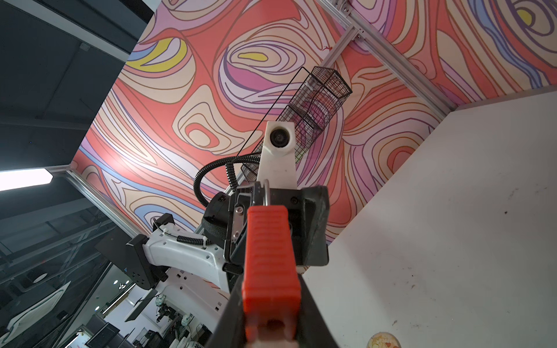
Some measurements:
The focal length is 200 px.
range to point (x=245, y=120) (cm): 68.7
point (x=392, y=236) → point (x=473, y=196) length (cm): 15.8
nearest to cam (point (x=455, y=55)|point (x=191, y=251)): point (x=191, y=251)
point (x=473, y=196) distance from lens (cm): 34.7
point (x=385, y=189) camera depth (cm): 58.8
greater camera distance (point (x=305, y=181), point (x=392, y=236)): point (x=305, y=181)
real distance point (x=385, y=189) to point (x=305, y=181) (cm): 24.8
